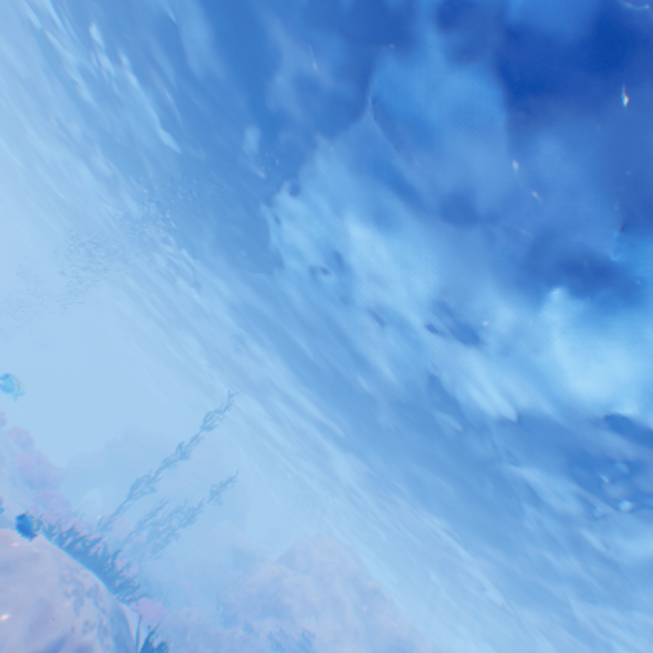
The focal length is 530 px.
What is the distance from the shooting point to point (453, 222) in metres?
11.2

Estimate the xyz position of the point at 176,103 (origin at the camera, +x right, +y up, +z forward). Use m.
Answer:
(-4.47, 6.78, 16.19)

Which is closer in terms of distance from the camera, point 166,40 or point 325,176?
point 325,176

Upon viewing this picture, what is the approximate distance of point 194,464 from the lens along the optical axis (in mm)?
43293

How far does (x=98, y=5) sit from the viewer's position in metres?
15.5

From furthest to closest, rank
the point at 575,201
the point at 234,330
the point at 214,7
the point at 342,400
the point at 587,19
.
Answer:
the point at 234,330
the point at 342,400
the point at 214,7
the point at 575,201
the point at 587,19

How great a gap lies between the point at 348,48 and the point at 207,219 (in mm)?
11848

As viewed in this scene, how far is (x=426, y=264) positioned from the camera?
12854mm

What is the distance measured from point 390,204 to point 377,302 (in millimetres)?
4182

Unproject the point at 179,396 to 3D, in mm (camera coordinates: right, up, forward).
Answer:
(-16071, -7691, 61385)

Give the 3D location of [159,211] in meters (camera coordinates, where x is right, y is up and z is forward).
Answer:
(-7.22, 5.13, 23.85)

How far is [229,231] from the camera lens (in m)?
20.0

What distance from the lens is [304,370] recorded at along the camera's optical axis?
24978mm

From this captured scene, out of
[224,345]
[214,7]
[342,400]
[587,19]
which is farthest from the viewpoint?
[224,345]

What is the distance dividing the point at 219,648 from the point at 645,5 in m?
21.6

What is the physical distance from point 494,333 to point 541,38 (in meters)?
7.15

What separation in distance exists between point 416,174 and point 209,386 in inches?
1429

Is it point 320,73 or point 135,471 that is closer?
point 320,73

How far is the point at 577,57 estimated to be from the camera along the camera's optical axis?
7080 millimetres

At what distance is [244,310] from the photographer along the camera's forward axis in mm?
25086

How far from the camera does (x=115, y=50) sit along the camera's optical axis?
54.5 feet

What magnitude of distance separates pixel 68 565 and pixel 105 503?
37191 mm

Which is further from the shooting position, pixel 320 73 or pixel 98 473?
pixel 98 473
